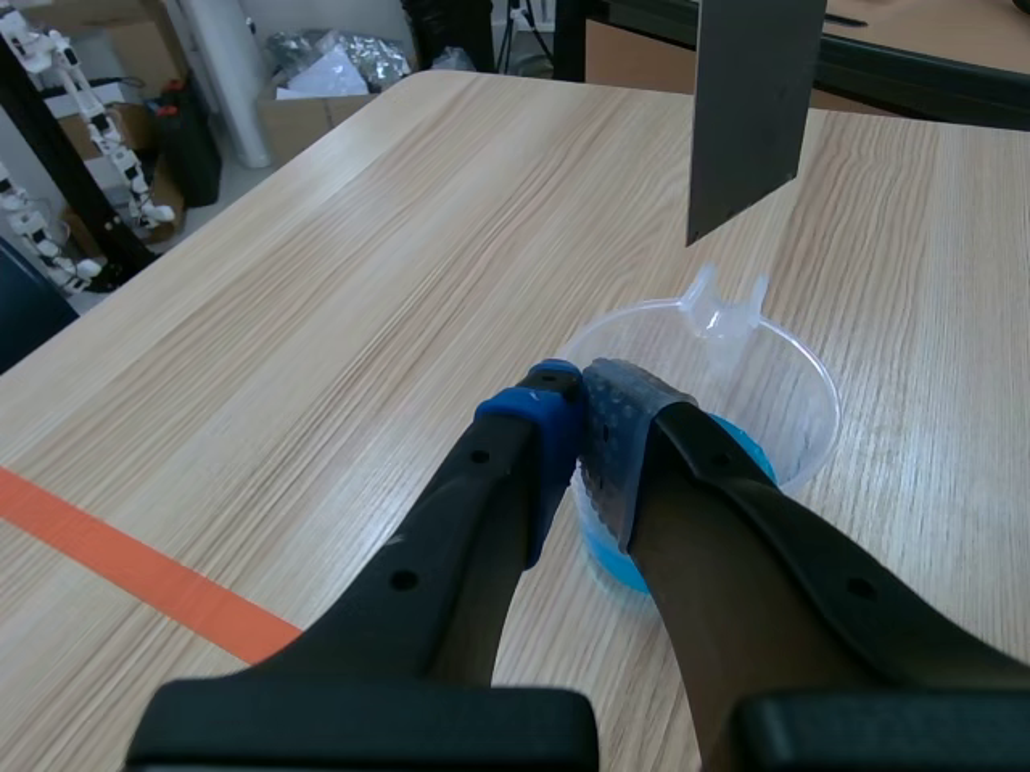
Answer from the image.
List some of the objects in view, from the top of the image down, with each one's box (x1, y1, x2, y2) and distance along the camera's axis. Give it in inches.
1. silver plastic bag: [266, 29, 410, 93]; 81.6 in
2. cardboard box: [256, 82, 377, 166]; 80.3 in
3. cardboard box: [58, 105, 158, 159]; 73.5 in
4. cardboard box: [61, 158, 185, 257]; 73.3 in
5. clear plastic cup: [558, 265, 840, 592]; 9.4 in

